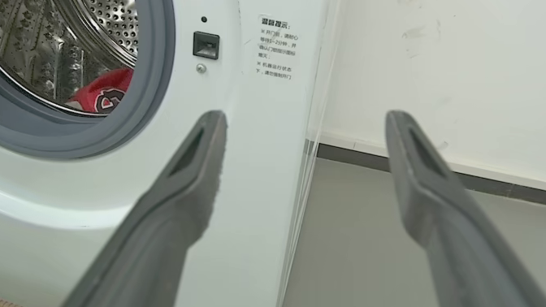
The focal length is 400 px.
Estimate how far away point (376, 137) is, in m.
1.00
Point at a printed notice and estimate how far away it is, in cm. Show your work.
Pixel: (278, 40)
Edges: (274, 78), (280, 19)
Apparent size = √((280 - 274)² + (78 - 19)²) = 59 px
Real size ≈ 4.7 cm
Depth = focal length × real size / apparent size = 400 × 4.7 / 59 = 31.9 cm
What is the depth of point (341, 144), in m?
1.02
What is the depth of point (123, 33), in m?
0.79
